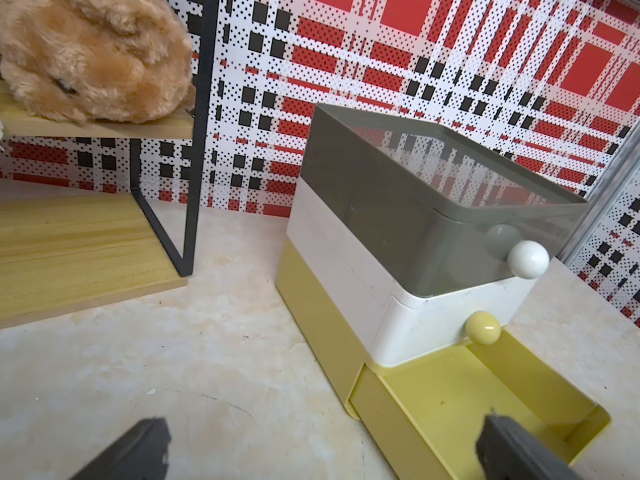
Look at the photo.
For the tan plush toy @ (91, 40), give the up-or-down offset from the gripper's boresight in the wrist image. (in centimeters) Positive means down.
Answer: -9.8
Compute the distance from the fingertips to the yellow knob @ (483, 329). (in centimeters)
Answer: 24.2
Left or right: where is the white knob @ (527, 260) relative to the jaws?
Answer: right
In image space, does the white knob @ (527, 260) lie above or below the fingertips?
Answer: above
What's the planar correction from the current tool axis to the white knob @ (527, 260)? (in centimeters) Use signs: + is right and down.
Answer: [15.4, 3.9]
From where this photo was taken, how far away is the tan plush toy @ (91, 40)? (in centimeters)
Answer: 20.5
